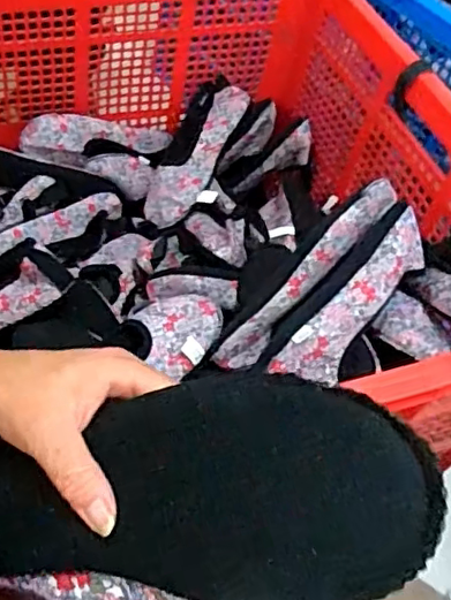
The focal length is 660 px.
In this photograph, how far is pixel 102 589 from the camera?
1.006 ft

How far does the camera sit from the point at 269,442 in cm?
29.1

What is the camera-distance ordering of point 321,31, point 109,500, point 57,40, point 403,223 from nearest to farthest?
point 109,500
point 403,223
point 57,40
point 321,31

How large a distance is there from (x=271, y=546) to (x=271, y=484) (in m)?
0.024

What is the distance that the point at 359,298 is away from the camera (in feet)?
2.179

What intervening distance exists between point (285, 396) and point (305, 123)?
2.672 ft

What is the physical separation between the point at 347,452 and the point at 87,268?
677 millimetres

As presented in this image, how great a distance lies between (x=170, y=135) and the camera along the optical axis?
1.070 m

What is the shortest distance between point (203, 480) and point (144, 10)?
0.781m

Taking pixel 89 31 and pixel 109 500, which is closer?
pixel 109 500

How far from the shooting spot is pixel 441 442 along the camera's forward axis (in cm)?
78.6

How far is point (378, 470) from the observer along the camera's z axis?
27.1 centimetres

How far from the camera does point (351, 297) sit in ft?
2.179

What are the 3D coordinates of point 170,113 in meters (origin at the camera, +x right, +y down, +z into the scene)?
(-0.094, -0.307, 1.057)

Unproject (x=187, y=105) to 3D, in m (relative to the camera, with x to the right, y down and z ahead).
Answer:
(-0.065, -0.319, 1.056)

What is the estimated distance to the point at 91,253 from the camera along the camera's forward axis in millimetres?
913

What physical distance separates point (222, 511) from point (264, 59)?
0.894 meters

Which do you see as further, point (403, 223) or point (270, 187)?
point (270, 187)

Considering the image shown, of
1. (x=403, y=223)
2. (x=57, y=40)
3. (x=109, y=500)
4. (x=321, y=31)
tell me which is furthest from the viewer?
(x=321, y=31)

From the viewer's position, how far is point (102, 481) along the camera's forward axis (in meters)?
0.302

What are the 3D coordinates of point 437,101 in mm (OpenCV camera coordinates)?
(245, -237, 802)

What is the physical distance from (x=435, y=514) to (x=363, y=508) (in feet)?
0.083
